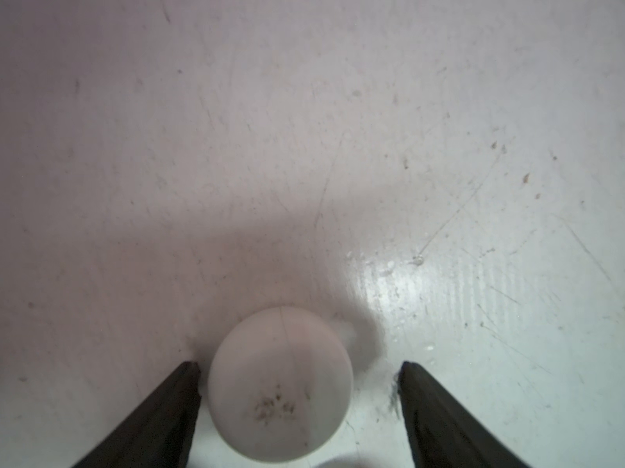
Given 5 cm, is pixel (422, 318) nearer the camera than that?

no

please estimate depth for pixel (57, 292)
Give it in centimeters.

8.3

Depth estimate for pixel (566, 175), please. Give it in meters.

0.113

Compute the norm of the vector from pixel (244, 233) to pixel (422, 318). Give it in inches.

3.1

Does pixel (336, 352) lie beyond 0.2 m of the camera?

no

